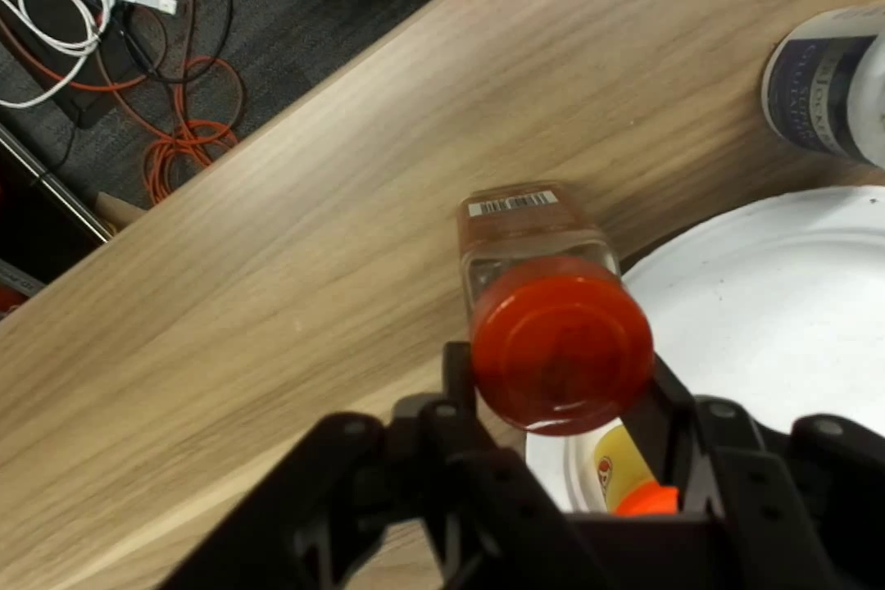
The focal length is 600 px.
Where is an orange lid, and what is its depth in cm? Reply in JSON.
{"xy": [562, 333], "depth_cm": 14.3}
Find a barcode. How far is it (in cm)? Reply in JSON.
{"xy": [533, 199], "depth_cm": 21.0}
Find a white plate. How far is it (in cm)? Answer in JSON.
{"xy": [799, 297], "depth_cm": 24.3}
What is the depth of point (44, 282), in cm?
133.4
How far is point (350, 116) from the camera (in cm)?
23.0
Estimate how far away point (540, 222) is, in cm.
18.9
